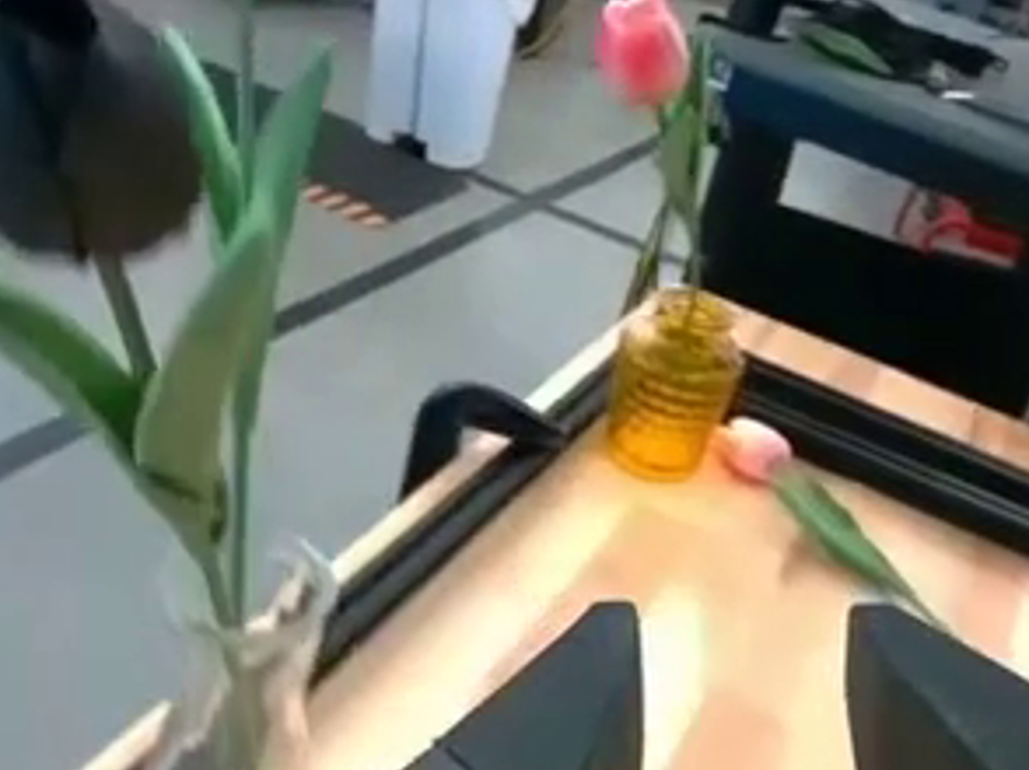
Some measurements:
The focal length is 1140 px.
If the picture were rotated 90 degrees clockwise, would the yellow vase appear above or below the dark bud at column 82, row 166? below
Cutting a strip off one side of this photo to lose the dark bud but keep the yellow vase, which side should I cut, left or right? left
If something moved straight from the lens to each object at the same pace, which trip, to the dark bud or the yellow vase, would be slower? the yellow vase
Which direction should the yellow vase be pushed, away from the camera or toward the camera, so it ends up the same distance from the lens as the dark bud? toward the camera
